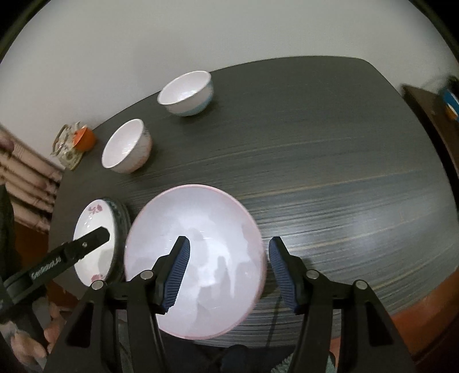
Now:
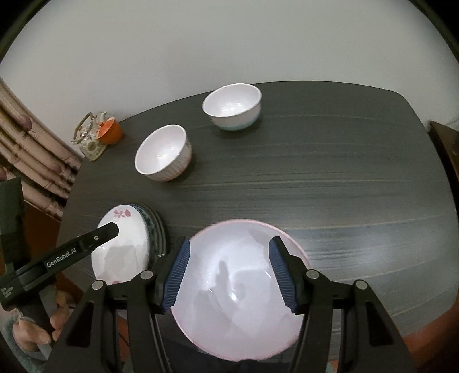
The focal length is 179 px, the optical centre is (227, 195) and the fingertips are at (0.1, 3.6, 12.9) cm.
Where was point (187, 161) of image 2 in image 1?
[147, 150]
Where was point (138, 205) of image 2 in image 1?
[108, 199]
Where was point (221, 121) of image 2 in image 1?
[175, 108]
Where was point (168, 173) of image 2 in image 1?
[130, 163]
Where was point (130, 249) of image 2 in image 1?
[111, 246]
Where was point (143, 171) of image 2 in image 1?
[109, 165]
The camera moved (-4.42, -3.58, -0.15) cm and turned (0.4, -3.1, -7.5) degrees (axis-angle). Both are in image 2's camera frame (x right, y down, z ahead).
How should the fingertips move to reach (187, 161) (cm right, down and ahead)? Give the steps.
Match in image 1: (147, 150)
Lens distortion: too large to triangulate
Depth by eye ≈ 27.9 cm
Right of the camera ≈ -6.4 cm
Down from the camera ≈ -5.5 cm
Offset = (right, down, depth) - fingertips = (-6.4, -5.5, 27.9) - (0.1, 3.6, 12.9) = (-6.5, -9.1, 15.0) cm
Between the fingers? no
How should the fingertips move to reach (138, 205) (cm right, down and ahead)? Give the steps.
Match in image 1: (108, 199)
Lens distortion: too large to triangulate
Depth by eye ≈ 28.6 cm
Right of the camera ≈ -15.6 cm
Down from the camera ≈ 1.8 cm
Offset = (right, down, depth) - fingertips = (-15.6, 1.8, 28.6) - (0.1, 3.6, 12.9) = (-15.7, -1.8, 15.7) cm
Between the fingers? no
